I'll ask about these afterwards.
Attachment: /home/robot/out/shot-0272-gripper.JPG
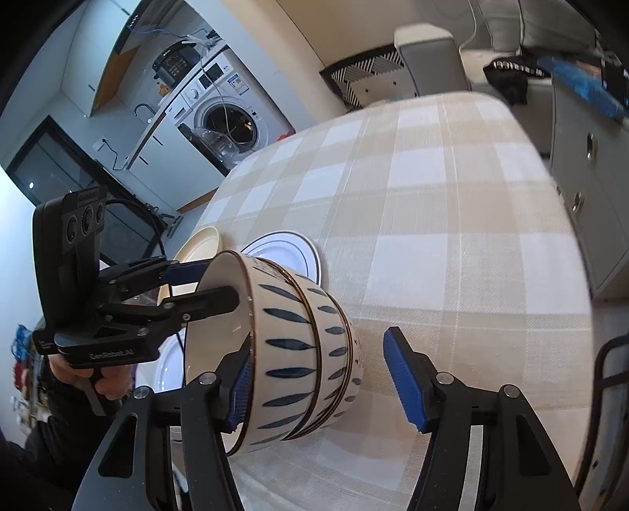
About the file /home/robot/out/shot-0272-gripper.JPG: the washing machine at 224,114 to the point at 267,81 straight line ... 307 millimeters
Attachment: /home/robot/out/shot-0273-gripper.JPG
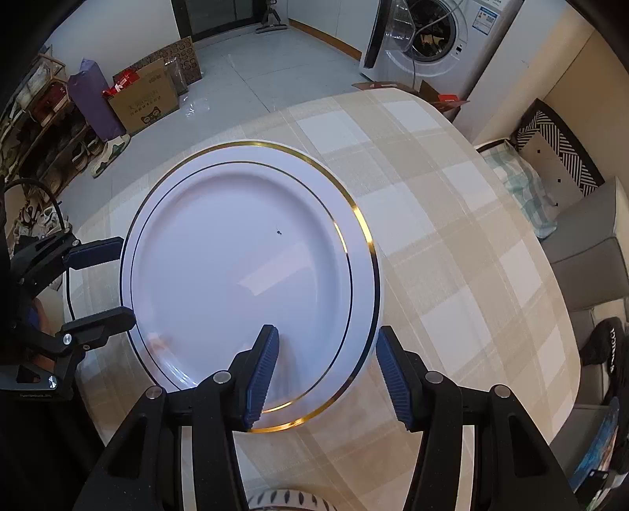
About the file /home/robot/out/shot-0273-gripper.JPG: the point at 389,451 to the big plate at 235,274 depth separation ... 56 millimeters
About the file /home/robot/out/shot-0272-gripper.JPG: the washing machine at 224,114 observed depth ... 979 millimeters
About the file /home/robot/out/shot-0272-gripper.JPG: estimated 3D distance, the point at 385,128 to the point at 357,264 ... 268 millimeters
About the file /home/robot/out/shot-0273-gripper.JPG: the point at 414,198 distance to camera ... 267 millimeters
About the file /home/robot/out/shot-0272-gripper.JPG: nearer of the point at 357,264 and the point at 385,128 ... the point at 357,264
